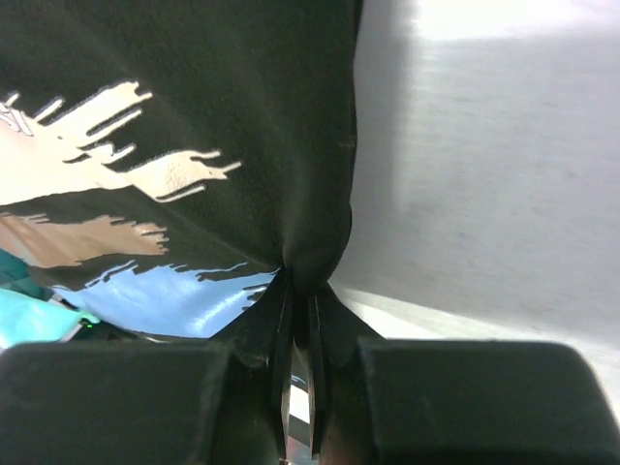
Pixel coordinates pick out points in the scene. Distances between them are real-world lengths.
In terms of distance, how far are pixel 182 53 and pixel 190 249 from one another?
82 mm

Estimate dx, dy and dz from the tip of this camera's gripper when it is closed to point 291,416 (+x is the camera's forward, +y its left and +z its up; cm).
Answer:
(26.8, 1.6, -18.5)

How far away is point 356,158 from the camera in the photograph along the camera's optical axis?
94mm

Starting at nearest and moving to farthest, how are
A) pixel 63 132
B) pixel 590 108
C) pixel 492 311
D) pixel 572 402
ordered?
pixel 572 402
pixel 590 108
pixel 492 311
pixel 63 132

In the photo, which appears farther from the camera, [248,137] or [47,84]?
[47,84]

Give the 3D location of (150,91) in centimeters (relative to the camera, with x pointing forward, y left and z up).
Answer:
(10.5, 4.3, 3.9)

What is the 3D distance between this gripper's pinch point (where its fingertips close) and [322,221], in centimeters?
5.1

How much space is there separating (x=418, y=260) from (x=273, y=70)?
0.066 m

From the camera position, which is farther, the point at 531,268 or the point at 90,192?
the point at 90,192

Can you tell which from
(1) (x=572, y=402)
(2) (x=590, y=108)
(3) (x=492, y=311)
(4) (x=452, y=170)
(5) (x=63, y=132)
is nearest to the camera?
(1) (x=572, y=402)

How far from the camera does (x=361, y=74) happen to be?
0.250 feet

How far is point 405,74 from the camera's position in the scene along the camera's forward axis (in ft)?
0.237

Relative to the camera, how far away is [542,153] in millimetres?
71

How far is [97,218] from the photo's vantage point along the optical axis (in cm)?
16.6

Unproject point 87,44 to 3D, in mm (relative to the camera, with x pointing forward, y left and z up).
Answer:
(102, 60, 51)

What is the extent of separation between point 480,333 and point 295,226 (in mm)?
71

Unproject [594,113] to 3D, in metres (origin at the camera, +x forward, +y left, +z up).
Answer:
(0.062, -0.047, 0.019)

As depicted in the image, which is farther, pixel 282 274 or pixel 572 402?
pixel 282 274

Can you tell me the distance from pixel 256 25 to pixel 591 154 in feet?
0.221

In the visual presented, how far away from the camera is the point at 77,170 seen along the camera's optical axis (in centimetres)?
14.7

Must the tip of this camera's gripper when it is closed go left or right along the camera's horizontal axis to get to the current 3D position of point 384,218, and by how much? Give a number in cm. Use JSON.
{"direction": "right", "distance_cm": 2.4}

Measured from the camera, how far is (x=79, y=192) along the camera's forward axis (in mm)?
158

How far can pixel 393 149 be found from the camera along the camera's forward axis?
0.087m

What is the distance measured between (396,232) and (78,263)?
18.8cm

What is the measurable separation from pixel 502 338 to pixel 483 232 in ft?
0.158

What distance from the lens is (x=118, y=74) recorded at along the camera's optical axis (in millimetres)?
105

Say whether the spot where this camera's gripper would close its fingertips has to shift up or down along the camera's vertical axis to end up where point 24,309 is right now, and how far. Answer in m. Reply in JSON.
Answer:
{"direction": "down", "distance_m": 0.079}
